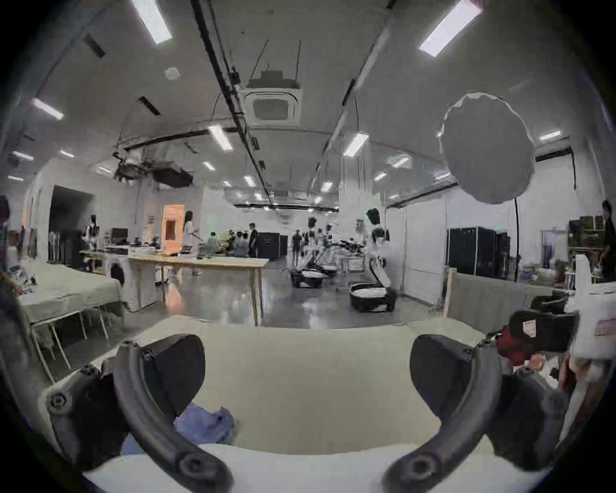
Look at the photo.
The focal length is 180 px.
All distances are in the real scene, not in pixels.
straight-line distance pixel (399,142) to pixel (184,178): 8.17 m
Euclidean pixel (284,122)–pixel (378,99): 3.04 m
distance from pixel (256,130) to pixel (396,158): 5.76 m
